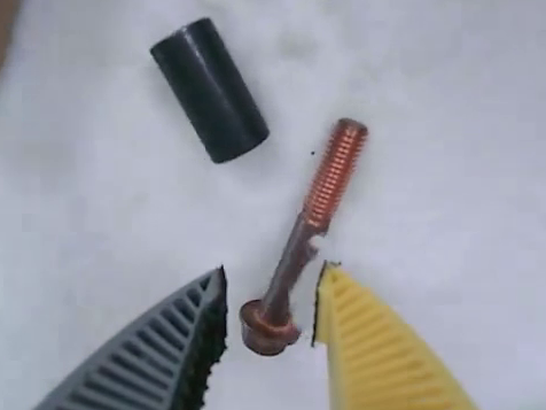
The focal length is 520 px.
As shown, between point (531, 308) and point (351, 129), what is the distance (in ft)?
0.269

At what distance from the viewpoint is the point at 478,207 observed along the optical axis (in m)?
0.153

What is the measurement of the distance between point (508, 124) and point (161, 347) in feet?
0.358

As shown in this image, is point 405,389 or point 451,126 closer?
point 405,389

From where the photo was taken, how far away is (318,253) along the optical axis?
0.161 metres

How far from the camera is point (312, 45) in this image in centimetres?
13.9

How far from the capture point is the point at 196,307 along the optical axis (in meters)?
0.116

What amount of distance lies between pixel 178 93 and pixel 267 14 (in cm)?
3.2

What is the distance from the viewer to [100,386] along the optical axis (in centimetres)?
8.9

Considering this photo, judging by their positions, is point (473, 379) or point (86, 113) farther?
point (473, 379)

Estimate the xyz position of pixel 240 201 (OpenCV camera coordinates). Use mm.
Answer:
(-10, -1, 156)

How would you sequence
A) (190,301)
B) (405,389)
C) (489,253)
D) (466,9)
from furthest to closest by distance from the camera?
(489,253)
(466,9)
(190,301)
(405,389)

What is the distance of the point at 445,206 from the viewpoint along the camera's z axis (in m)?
0.154

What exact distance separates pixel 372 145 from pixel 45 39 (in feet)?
0.315

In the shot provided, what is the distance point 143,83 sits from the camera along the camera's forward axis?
0.145 m

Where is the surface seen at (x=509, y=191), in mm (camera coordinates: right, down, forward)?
(68, -4, 151)

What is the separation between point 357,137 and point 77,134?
8.1 centimetres

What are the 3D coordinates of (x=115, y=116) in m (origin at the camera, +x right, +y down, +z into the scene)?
(-0.046, -0.026, 0.149)

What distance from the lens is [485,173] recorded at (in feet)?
0.491

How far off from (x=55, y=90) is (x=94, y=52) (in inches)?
0.65

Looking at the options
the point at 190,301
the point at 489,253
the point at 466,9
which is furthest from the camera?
the point at 489,253

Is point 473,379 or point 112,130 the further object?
point 473,379

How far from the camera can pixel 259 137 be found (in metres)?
0.143
